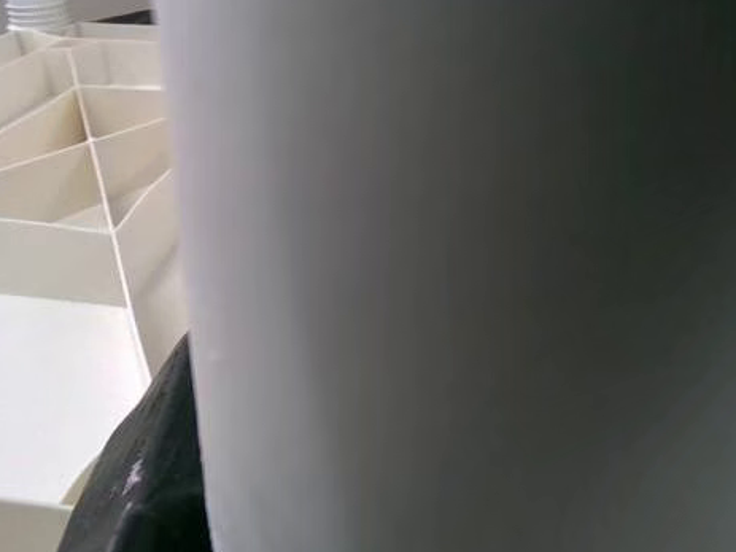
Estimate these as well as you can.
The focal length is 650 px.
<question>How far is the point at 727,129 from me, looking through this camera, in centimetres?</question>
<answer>Approx. 4 centimetres.</answer>
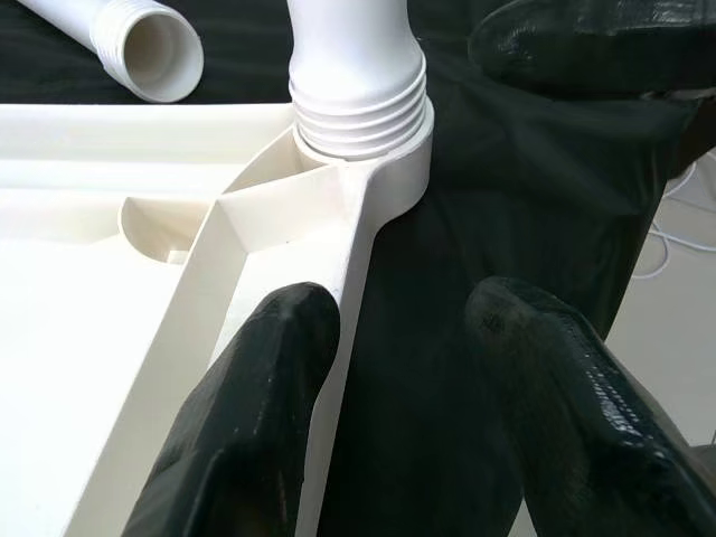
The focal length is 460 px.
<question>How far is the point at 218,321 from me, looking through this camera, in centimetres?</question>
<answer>Approx. 16 centimetres.</answer>
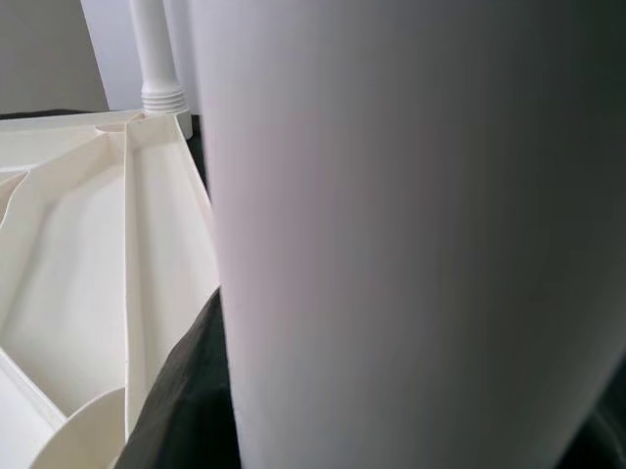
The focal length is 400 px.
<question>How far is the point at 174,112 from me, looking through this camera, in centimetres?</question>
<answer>Approx. 49 centimetres.</answer>
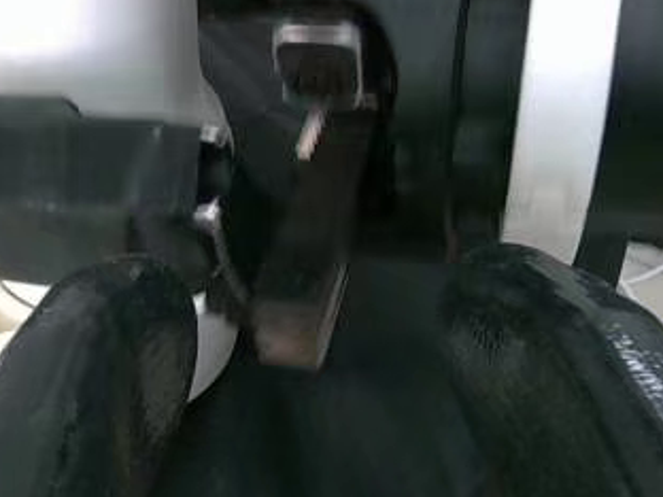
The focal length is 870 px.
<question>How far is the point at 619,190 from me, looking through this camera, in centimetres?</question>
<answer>Approx. 11 centimetres.</answer>
